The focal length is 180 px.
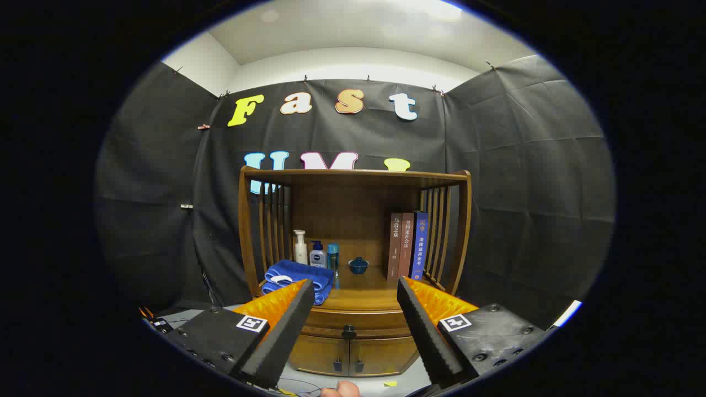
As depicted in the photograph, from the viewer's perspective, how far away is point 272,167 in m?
0.989

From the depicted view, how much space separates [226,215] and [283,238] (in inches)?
27.44

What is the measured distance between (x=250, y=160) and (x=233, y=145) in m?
0.229

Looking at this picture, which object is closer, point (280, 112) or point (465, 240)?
point (465, 240)

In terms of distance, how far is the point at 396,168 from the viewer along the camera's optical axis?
3.374 feet

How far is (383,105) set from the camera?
3.401 ft

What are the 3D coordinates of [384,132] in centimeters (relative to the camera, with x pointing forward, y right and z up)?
(103.2, 16.3, 52.3)

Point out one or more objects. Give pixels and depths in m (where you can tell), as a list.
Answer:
- countertop [364, 298]: 0.433 m
- dark round knob [349, 332]: 0.350 m
- folded blue towel [295, 278]
- brown wooden cabinet [353, 242]: 0.695 m
- small blue-capped bottle [316, 255]: 0.592 m
- dark blue lidded cup [358, 265]: 0.594 m

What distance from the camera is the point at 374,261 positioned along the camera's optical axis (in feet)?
2.278

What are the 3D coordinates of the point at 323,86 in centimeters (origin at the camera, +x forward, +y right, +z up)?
(101.4, -24.9, 99.2)

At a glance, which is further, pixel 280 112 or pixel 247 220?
pixel 280 112

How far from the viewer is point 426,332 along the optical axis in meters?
0.064

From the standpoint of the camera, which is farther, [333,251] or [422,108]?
[422,108]

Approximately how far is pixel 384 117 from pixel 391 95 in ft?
0.824

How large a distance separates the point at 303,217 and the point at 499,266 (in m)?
0.950

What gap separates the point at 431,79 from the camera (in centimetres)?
107.8

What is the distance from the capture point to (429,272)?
0.551 meters

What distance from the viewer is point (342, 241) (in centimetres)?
69.5
